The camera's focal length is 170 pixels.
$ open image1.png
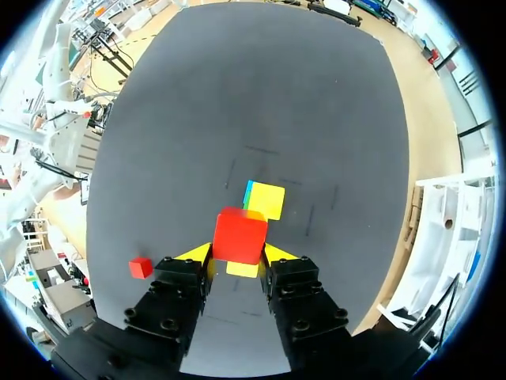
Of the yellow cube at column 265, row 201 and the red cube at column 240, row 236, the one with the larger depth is the yellow cube.
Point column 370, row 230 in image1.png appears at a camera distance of 21.1 cm.
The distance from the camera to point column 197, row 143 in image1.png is 25.4 cm.
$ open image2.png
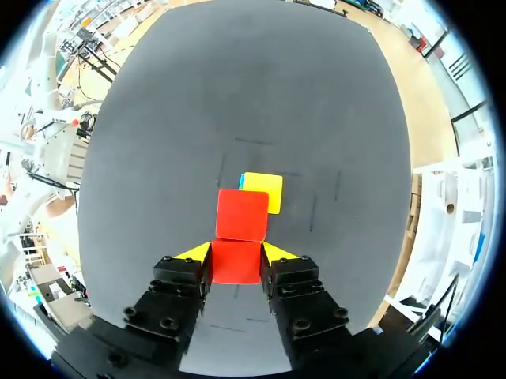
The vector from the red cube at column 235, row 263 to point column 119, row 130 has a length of 32.1 cm.
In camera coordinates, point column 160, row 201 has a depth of 22.6 cm.
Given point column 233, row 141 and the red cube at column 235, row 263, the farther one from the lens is point column 233, row 141.
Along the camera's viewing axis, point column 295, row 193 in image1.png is 23.2 cm out.
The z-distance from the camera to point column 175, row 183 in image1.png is 25.3 cm.
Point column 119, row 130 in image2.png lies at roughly 24.8 cm from the camera.
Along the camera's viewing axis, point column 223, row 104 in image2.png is 23.0 cm out.
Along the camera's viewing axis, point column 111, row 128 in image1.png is 28.2 cm out.
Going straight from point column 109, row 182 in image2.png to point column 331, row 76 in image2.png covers 44.7 cm.
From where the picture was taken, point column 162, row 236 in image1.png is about 24.9 cm away.
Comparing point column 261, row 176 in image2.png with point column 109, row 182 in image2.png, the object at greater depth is point column 109, row 182 in image2.png.
